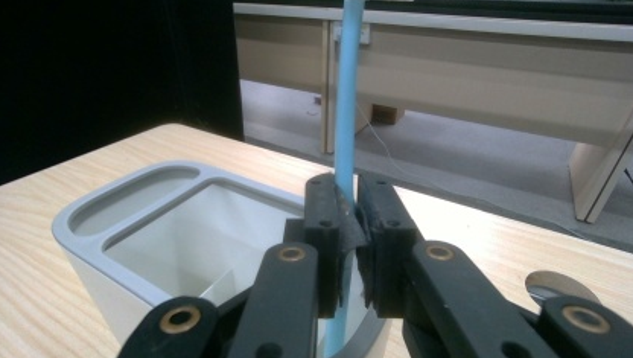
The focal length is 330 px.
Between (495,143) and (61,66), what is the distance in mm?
1983

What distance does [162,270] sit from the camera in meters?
0.18

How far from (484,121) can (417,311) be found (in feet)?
4.53

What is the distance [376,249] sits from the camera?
0.254 ft

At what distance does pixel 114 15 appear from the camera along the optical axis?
1031 mm

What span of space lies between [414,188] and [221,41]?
1.00 metres

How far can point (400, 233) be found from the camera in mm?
76

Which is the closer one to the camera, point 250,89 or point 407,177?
point 407,177

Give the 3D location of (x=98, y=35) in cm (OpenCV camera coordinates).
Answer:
(-67.0, -43.9, 100.1)

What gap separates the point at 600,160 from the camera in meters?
1.21

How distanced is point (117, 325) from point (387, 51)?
1.37m

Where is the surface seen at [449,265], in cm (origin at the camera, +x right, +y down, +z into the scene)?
(2.7, 1.7, 6.7)

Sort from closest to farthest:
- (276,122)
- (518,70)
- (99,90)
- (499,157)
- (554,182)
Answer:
1. (99,90)
2. (518,70)
3. (554,182)
4. (499,157)
5. (276,122)

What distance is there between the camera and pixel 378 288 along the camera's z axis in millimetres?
79

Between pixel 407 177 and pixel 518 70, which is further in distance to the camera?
pixel 407 177

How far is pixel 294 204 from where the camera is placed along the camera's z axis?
0.526ft

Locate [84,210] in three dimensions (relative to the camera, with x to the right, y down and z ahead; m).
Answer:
(-0.108, 0.015, 0.153)

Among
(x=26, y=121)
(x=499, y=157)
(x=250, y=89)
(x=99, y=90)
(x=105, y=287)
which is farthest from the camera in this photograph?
(x=250, y=89)

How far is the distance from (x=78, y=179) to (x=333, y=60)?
123.7 cm

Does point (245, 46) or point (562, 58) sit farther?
point (245, 46)

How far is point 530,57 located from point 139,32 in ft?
4.33

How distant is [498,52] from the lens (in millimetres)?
1144

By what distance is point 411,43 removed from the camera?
1.27m
